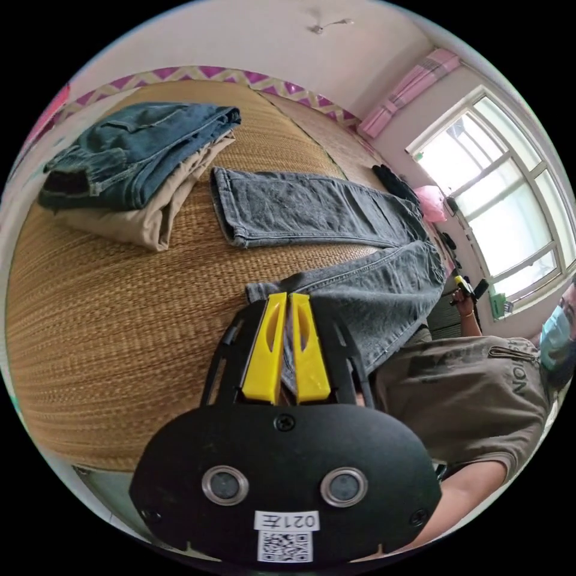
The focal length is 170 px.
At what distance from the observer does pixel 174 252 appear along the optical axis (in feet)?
0.889

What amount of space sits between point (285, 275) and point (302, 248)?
0.312ft

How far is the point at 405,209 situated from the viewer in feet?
3.194

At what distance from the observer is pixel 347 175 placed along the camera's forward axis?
0.752 meters

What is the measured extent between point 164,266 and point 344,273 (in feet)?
1.331

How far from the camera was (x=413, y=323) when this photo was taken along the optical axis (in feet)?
1.731

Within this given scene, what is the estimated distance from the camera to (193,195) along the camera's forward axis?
323 mm

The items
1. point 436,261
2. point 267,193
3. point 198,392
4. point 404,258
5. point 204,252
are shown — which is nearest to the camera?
point 198,392

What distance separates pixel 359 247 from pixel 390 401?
674mm

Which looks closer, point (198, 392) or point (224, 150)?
point (198, 392)

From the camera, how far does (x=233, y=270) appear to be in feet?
1.021

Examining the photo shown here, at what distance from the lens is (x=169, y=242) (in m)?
0.272

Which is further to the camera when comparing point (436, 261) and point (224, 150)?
point (436, 261)

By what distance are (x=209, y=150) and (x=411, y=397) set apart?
1.162 m

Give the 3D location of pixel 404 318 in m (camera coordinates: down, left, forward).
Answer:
(0.088, -0.394, 0.497)

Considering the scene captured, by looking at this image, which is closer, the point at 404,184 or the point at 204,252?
the point at 204,252

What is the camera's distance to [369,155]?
148.6 cm

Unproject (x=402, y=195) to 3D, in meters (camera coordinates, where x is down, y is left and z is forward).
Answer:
(-0.784, -0.923, 1.052)

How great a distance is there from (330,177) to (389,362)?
0.926 m

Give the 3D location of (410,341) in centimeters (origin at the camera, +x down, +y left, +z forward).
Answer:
(31.7, -78.6, 89.9)

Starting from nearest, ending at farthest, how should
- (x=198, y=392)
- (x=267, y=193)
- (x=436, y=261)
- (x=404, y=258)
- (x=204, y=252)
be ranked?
(x=198, y=392) < (x=204, y=252) < (x=267, y=193) < (x=404, y=258) < (x=436, y=261)

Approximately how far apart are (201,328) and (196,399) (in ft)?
0.378

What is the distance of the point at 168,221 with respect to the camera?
0.263 meters
